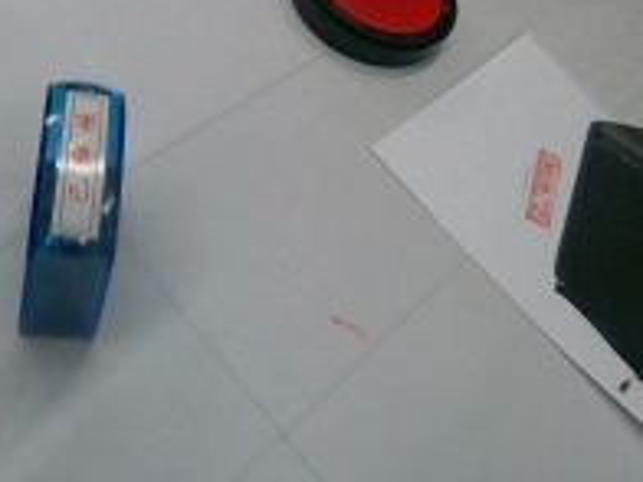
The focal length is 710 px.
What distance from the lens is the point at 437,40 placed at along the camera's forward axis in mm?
282

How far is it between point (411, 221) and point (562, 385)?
2.80 inches

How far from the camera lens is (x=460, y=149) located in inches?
10.91

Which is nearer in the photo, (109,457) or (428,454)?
(109,457)

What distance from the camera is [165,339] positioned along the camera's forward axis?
0.651 ft

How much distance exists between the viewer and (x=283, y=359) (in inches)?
8.28

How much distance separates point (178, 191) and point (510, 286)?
11.8 cm

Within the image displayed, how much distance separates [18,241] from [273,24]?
133mm

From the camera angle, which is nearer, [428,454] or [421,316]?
[428,454]

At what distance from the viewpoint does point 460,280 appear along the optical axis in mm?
249

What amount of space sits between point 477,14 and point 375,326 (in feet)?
0.53

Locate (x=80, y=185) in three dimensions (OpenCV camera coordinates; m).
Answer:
(-0.056, -0.013, 0.159)

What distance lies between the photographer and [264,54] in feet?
0.86

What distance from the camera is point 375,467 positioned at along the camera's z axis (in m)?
0.21

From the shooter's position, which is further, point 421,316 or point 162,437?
point 421,316

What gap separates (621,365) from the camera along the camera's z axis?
0.26 metres

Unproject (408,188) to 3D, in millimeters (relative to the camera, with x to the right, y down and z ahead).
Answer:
(29, -19, 258)
